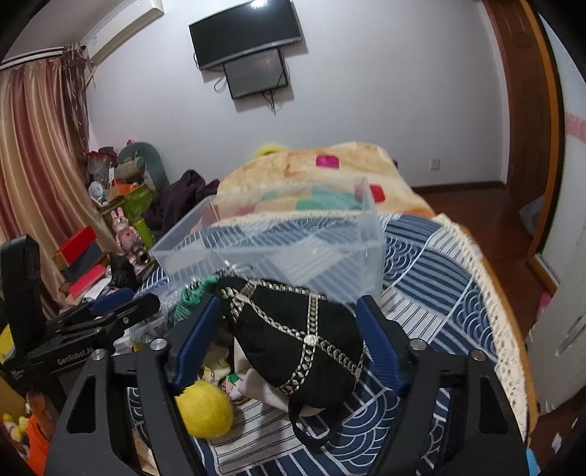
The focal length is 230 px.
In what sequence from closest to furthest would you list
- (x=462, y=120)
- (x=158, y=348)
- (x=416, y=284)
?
(x=158, y=348) < (x=416, y=284) < (x=462, y=120)

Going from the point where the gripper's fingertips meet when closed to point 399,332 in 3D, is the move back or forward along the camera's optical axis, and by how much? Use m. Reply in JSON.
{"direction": "back", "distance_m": 0.051}

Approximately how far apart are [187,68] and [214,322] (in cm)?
183.0

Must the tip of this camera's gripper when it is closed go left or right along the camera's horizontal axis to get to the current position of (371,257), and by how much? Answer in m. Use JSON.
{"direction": "right", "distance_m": 0.067}

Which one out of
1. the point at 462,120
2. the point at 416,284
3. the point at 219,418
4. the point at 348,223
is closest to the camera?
the point at 219,418

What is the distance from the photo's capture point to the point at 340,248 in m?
0.174

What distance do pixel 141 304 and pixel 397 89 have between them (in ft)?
5.720

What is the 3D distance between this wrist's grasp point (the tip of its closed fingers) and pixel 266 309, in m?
0.014

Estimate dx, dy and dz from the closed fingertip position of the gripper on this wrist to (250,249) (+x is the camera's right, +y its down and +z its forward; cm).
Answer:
(-3.2, -3.1, 6.9)

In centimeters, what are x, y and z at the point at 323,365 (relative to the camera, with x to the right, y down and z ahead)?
(2.1, 6.9, 11.4)

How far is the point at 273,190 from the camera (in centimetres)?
34.7

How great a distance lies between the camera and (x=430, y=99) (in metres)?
1.146

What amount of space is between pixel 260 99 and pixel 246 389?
63.47 inches

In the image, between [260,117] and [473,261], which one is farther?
[260,117]

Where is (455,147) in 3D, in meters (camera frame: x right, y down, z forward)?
(1.352, -0.768, 1.308)

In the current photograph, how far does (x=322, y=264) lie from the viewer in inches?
7.44

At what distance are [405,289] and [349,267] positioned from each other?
7.9 cm

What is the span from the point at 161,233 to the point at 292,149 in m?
1.055

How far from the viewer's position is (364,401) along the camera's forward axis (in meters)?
0.129

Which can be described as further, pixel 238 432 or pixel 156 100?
pixel 156 100

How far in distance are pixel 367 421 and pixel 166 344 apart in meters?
0.141

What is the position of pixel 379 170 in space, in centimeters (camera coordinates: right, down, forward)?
(32.5, -25.4, 71.3)

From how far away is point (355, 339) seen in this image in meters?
0.135

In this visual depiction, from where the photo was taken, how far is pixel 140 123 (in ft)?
4.603

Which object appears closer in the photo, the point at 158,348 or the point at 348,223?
the point at 158,348

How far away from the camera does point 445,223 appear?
28.4cm

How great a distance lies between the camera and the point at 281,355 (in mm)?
110
